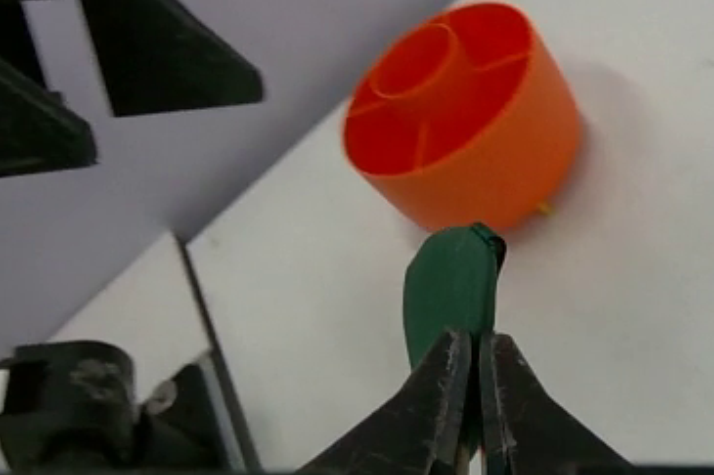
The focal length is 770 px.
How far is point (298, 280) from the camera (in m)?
0.62
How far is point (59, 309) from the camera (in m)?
0.77
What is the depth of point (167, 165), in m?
0.73
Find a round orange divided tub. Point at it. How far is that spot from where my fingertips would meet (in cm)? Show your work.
Where the fingertips would meet: at (474, 347), depth ~ 14.9 cm
Round orange divided tub: at (460, 112), depth ~ 47.6 cm
Ahead = object depth - fingertip depth = 47.6 - 14.9 = 32.7 cm
Right of the fingertips ~ -0.8 cm
Down from the fingertips ~ -9.9 cm
Straight-line distance = sqrt(ahead**2 + right**2 + down**2) = sqrt(32.7**2 + (-0.8)**2 + (-9.9)**2) = 34.2 cm
